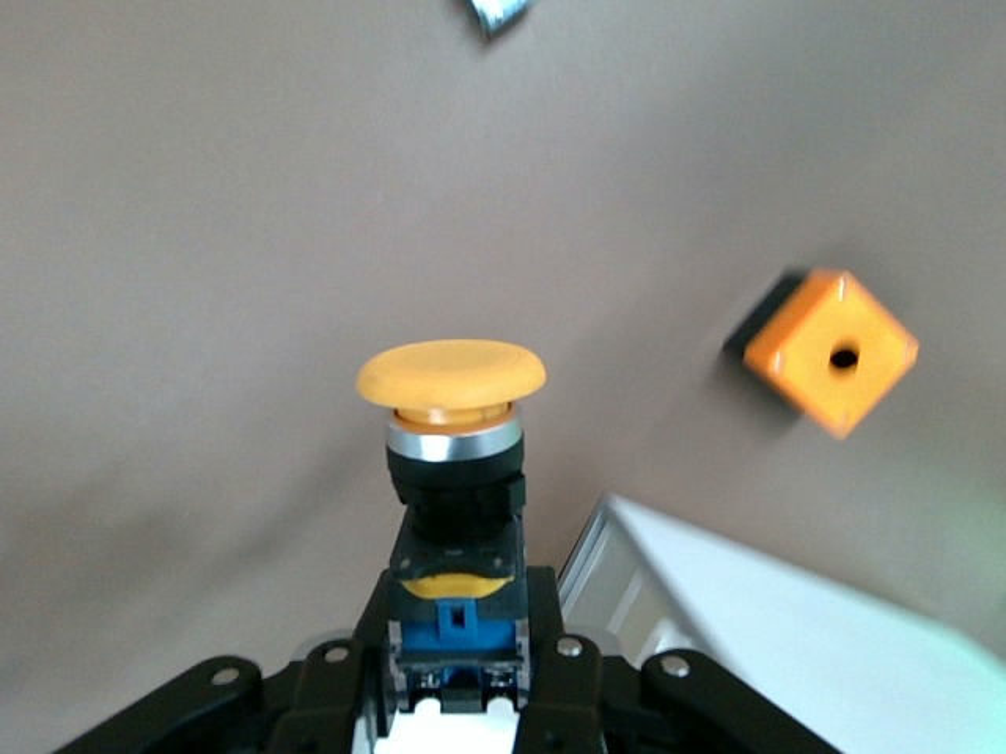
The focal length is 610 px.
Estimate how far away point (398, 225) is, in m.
0.39
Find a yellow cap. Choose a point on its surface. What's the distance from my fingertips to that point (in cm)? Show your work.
Where the fingertips would meet: at (466, 600), depth ≈ 16.4 cm
Yellow cap: at (442, 384), depth ≈ 12.7 cm
Forward = object depth - fingertip depth = 12.7 - 16.4 = -3.7 cm
Right of the fingertips ≈ -0.3 cm
Down from the fingertips ≈ -5.9 cm
Total distance = √(forward² + right² + down²) = √((-3.7)² + (-0.3)² + (-5.9)²) = 7.0 cm
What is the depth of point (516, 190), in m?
0.40
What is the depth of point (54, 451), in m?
0.40
